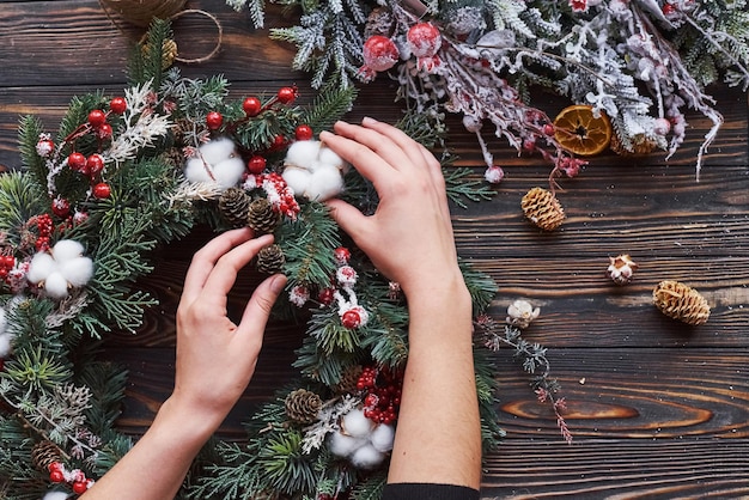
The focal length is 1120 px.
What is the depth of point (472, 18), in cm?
101.1
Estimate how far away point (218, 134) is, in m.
0.991
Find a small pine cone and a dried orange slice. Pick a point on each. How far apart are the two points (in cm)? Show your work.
Small pine cone: at (681, 303), depth ≈ 102.1 cm
Dried orange slice: at (582, 130), depth ≈ 105.4 cm
Difference across the image ≈ 18.2 cm
Depth difference = 105.4 - 102.1 = 3.3 cm
Distance = √(difference across the image² + depth difference²) = √(18.2² + 3.3²) = 18.5 cm
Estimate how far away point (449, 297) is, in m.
0.956
